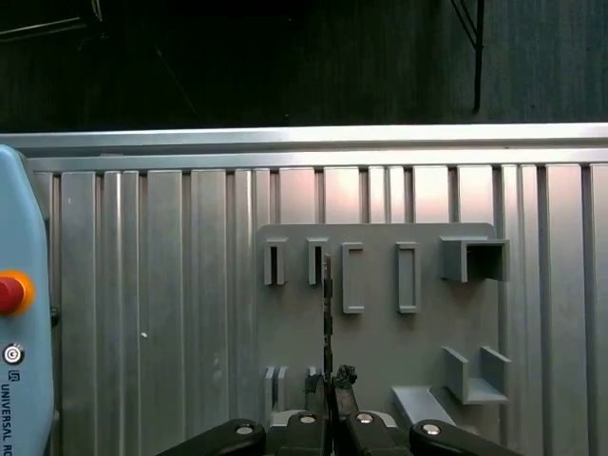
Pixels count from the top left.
1. Estimate how far from the lens the pale blue box at (x=21, y=361) is. I need it in centimeters.
30.0
2. camera to the floor at (x=285, y=66) distance pls
I need it in centimeters.
116.7
3. From where this photo was taken, how far away is the surface at (x=41, y=120) in centimeters?
116.3
4. Looking at this photo, what's the depth of the surface at (x=15, y=413) in centimeters?
30.0
5. From this vantage point, how far off is the surface at (x=531, y=23) in centimeters?
117.8
